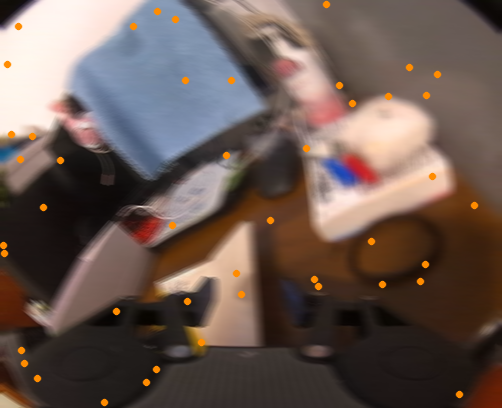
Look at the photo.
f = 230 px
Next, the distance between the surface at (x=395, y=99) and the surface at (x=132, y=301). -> The distance is about 9.2in.
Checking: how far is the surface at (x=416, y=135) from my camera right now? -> Estimated at 5.1in.
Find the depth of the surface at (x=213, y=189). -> It's about 14.8in away.
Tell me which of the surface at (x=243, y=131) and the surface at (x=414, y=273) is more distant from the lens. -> The surface at (x=243, y=131), it's more distant.
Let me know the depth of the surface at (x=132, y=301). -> It's roughly 3.2in from the lens.
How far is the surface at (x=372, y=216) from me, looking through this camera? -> The depth is 6.5in.
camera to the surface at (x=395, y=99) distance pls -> About 5.9in from the camera.
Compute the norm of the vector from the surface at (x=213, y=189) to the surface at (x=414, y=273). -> Best guess: 12.5in.
